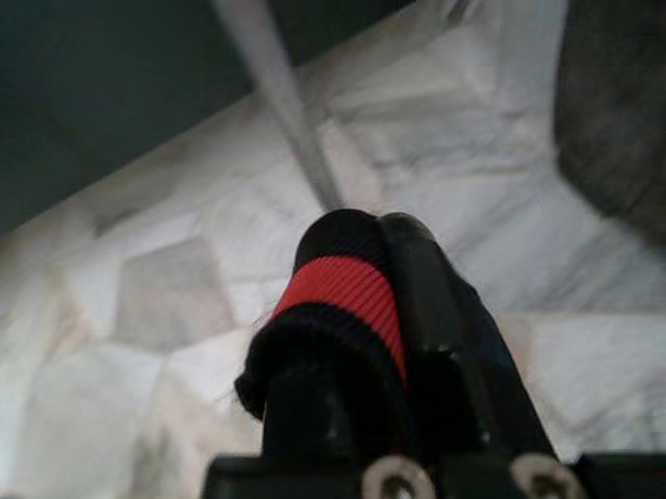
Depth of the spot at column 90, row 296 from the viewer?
98.2 centimetres
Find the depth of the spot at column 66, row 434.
85.5 centimetres
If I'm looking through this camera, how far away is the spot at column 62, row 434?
85.6 centimetres
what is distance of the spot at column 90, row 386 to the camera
88.3 centimetres
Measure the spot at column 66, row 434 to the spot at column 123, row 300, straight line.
28.6 centimetres
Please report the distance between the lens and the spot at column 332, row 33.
80.2 centimetres
